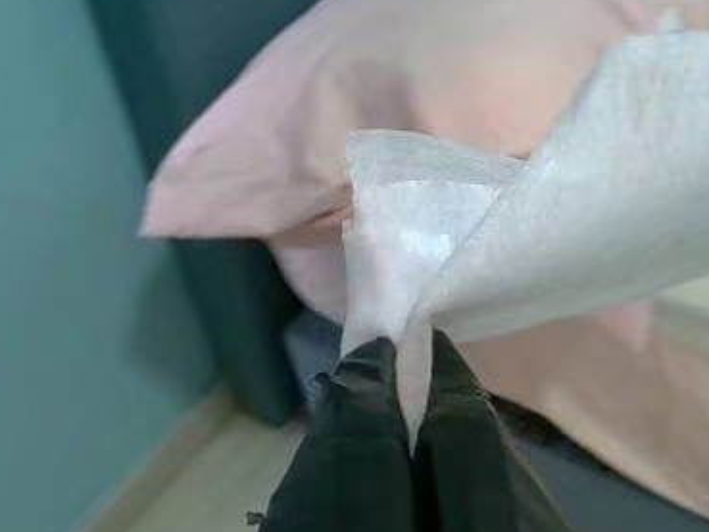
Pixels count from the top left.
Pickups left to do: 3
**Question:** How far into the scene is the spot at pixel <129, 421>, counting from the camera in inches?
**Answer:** 33.0 inches

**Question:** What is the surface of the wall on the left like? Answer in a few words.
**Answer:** Plain and smooth

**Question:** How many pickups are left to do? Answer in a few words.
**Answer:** 3 pickups

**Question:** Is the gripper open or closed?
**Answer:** The gripper is nearly closed, with its fingertips close together.

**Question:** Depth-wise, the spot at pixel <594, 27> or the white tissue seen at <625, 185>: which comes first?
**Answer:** The white tissue seen at <625, 185>

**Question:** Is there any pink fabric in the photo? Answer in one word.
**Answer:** Yes

